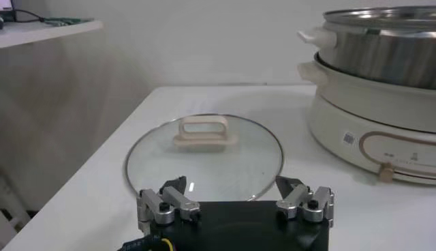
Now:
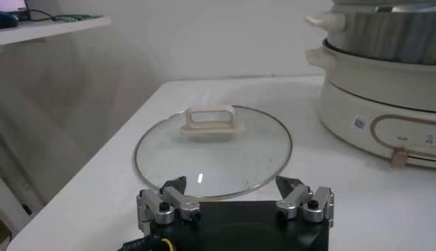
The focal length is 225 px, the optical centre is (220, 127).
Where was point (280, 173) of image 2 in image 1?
[271, 186]
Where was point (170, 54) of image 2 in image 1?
[162, 60]
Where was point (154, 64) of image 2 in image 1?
[146, 69]
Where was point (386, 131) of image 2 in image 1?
[374, 147]
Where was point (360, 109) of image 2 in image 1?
[350, 125]
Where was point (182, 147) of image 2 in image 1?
[174, 158]
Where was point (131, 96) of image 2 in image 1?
[121, 100]
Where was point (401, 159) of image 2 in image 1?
[388, 174]
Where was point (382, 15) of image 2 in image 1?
[371, 37]
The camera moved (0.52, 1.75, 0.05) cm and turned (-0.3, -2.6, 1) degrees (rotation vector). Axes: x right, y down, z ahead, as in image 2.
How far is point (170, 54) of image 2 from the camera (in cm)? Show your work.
Match in image 1: (162, 60)
Lens distortion: small
With the camera's turn undone = (162, 60) rotated by (0.3, 2.6, -1) degrees = (172, 60)
Shift in y = 60 − 54 = 6 px, too small to triangulate
Depth ≈ 72.1 cm
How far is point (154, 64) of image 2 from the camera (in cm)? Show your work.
Match in image 1: (146, 69)
Lens distortion: small
With the camera's turn undone = (146, 69) rotated by (0.3, 2.6, -1) degrees = (156, 70)
Shift in y = 70 − 64 = 6 px, too small to triangulate
Depth ≈ 74.3 cm
